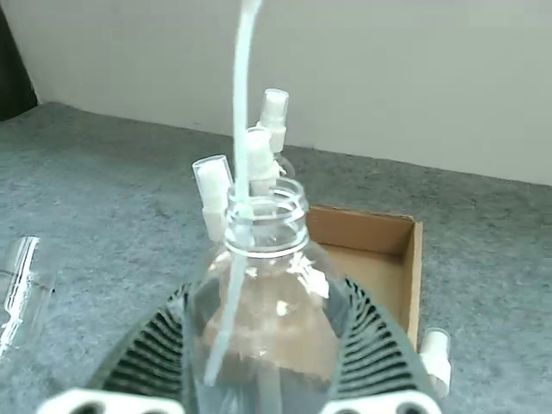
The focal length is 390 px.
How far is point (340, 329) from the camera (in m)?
0.103
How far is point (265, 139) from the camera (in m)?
0.223
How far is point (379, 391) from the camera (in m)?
0.082
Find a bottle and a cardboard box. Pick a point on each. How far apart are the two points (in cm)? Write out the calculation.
Bottle: pixel (280, 357), depth ≈ 10.0 cm
Cardboard box: pixel (374, 247), depth ≈ 34.5 cm
Offset in the image plane ≈ 8.0 cm
Depth offset = 34.5 - 10.0 = 24.5 cm
Straight-line distance = √(offset in the image plane² + depth offset²) = √(8.0² + 24.5²) = 25.8 cm
